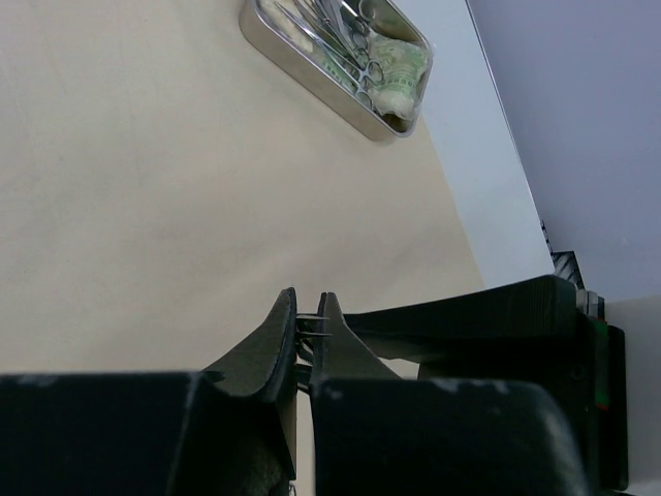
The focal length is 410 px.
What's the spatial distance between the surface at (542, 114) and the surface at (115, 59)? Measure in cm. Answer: 70.9cm
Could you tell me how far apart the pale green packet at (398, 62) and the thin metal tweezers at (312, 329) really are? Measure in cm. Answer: 48.2cm
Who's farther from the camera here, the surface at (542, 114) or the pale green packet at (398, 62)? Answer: the surface at (542, 114)
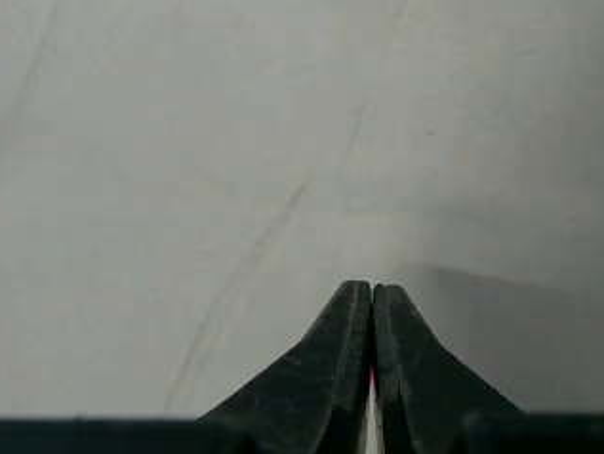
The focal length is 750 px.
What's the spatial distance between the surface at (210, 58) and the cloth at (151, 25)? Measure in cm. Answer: 1.8cm
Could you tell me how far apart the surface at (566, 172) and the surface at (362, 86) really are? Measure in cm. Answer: 4.8cm
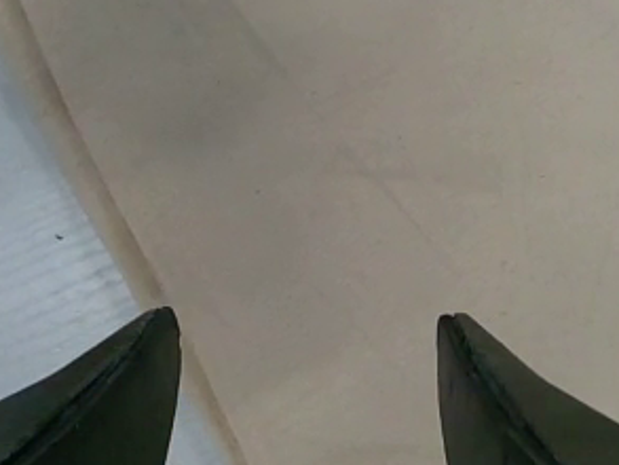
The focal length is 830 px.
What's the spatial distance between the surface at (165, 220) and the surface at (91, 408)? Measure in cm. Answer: 13.8cm
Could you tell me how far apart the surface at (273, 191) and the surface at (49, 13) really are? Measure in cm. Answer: 7.5cm
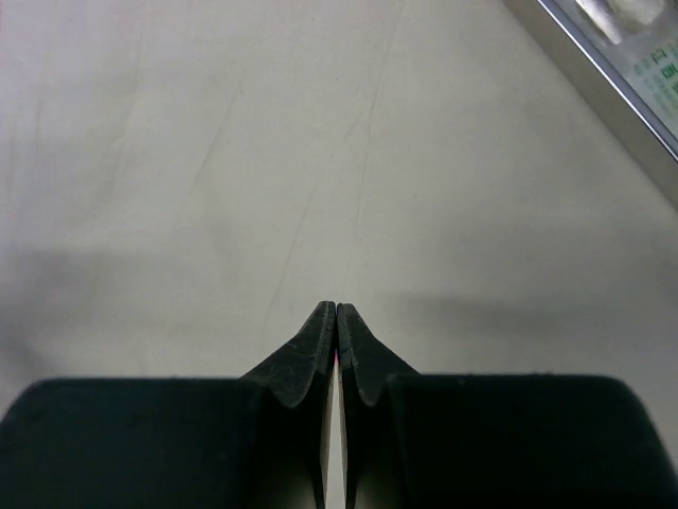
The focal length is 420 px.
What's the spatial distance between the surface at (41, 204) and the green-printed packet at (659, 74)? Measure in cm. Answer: 37.4cm
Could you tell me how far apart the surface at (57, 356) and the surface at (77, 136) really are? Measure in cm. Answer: 16.0cm
